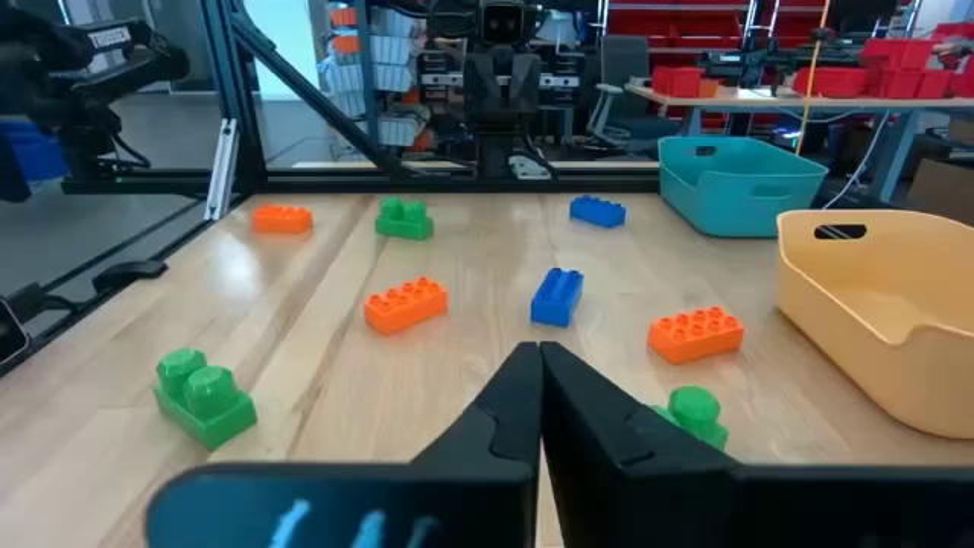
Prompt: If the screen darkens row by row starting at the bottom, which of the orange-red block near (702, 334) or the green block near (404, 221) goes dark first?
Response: the orange-red block

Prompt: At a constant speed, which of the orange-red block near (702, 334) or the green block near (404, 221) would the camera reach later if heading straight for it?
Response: the green block

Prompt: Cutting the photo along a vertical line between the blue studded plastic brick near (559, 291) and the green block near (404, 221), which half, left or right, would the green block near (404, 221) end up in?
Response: left

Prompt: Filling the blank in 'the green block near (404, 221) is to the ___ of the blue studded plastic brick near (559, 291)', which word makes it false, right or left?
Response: right

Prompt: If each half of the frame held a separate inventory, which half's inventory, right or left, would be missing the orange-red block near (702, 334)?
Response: left

